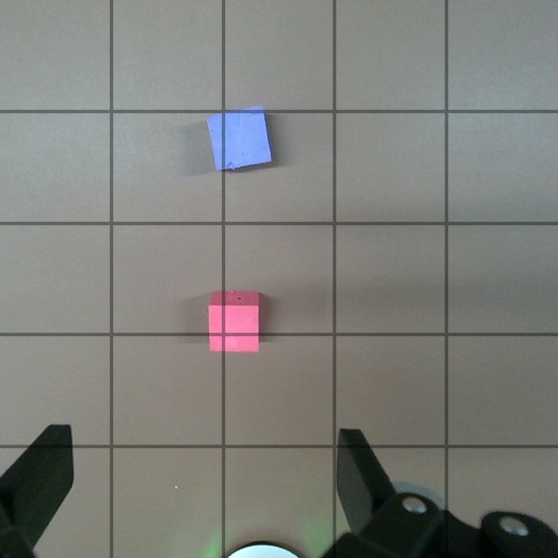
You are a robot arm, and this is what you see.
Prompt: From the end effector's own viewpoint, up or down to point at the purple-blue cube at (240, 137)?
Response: up

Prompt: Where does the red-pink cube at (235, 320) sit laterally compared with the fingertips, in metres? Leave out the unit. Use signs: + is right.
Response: +0.01

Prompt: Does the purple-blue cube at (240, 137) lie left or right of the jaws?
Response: right

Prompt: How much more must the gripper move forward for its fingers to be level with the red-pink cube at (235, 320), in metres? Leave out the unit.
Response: 0.38

